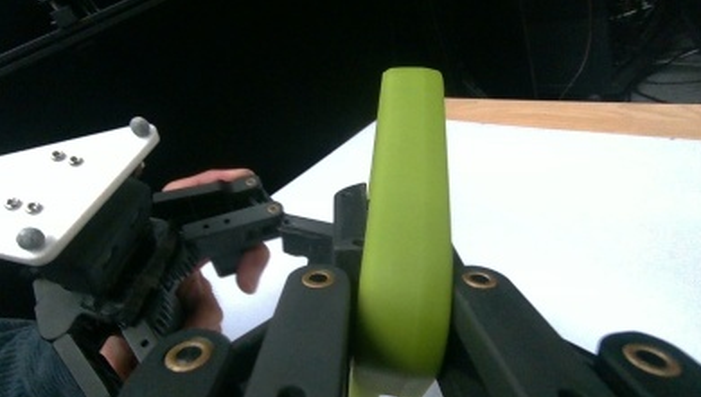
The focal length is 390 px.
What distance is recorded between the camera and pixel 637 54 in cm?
155.1

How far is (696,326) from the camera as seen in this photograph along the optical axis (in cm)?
22.6

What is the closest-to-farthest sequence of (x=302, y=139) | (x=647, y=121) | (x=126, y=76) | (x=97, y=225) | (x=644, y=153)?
(x=97, y=225) → (x=644, y=153) → (x=647, y=121) → (x=126, y=76) → (x=302, y=139)

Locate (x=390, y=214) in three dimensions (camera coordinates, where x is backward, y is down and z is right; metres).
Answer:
(-0.081, 0.003, 0.008)

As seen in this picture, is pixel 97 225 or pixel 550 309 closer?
pixel 97 225

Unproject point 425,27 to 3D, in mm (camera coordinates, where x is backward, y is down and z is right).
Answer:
(-1473, -644, 280)

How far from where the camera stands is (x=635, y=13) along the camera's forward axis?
1455 millimetres

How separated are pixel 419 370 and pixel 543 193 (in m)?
0.335

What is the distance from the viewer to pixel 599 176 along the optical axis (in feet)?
1.152

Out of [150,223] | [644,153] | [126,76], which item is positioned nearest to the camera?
[150,223]

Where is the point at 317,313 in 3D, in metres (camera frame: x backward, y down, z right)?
(-0.064, 0.019, -0.005)

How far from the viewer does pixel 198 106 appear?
107.8cm

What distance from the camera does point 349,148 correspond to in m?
0.605

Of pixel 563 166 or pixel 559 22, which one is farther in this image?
pixel 559 22

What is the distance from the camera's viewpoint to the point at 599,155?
14.76 inches

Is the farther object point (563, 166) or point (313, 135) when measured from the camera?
point (313, 135)

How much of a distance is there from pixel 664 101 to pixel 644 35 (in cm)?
28.6

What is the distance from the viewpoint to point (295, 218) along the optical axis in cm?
19.5

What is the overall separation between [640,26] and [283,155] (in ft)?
4.709

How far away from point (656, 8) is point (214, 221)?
193.8cm

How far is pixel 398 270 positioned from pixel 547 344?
0.088 feet

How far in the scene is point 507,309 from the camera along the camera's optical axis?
66mm

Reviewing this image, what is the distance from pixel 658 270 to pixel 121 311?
31.3 centimetres
